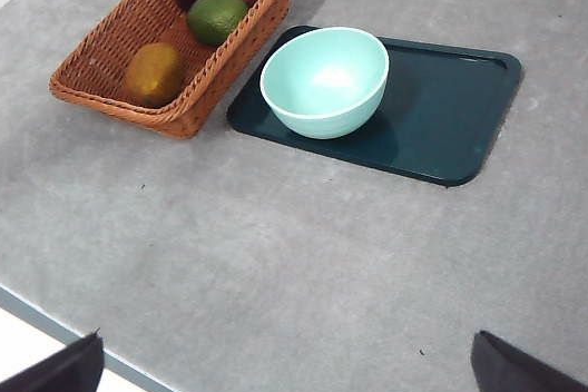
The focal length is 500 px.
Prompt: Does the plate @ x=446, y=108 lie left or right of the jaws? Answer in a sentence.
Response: Horizontally, the plate @ x=446, y=108 is offset from the gripper to the right.

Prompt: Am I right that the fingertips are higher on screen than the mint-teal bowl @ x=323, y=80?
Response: No.

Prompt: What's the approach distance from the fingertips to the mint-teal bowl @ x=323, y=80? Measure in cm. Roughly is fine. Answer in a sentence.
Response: Counting only the direction the gripper points, the mint-teal bowl @ x=323, y=80 is ahead of the jaw tips by 43 centimetres.

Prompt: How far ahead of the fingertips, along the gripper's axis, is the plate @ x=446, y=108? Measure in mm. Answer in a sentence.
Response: The remaining forward travel before the fingers are even with the plate @ x=446, y=108 is 382 millimetres.

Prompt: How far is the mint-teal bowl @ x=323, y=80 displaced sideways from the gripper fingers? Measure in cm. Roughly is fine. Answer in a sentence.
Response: The lateral move that lines the hand up with the mint-teal bowl @ x=323, y=80 is 4 centimetres right.

